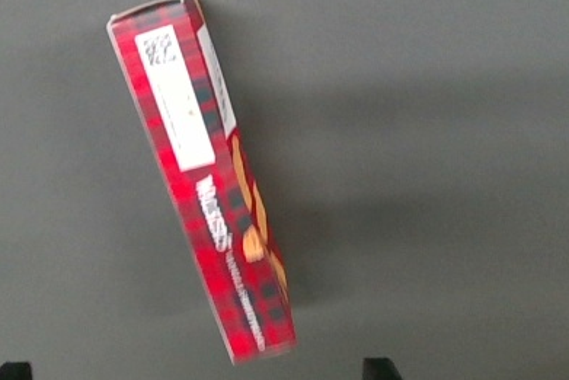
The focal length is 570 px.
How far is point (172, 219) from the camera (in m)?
0.423
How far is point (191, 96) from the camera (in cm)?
29.8
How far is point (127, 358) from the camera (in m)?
0.467
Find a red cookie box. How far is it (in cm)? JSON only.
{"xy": [201, 176], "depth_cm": 31.2}
